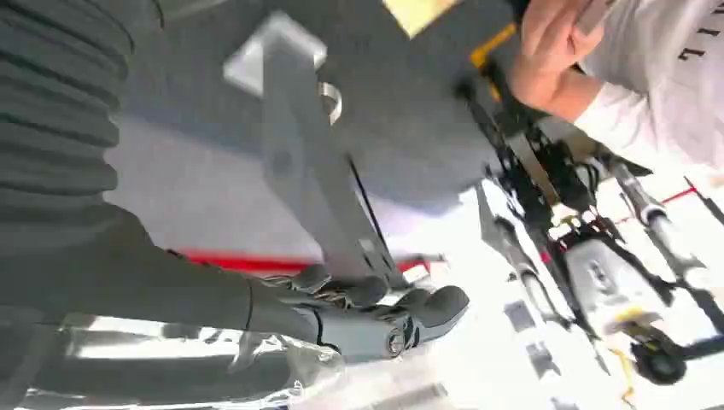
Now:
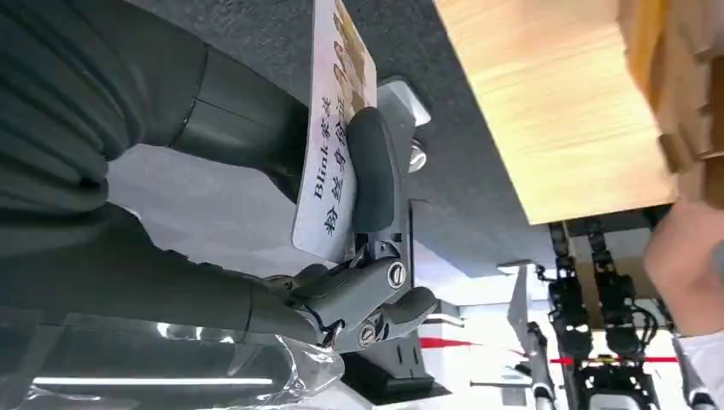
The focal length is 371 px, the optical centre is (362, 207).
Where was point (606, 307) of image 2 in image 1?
[552, 174]
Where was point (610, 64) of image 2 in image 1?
out of view
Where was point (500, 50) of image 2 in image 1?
out of view
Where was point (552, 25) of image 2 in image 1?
out of view
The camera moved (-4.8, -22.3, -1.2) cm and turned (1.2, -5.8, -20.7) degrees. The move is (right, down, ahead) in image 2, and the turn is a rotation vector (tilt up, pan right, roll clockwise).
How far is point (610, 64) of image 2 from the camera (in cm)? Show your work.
In image 1: out of view, so can't triangulate
Depth ≈ 27.8 cm
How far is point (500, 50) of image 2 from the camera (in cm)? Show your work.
In image 1: out of view, so can't triangulate
Depth ≈ 26.9 cm
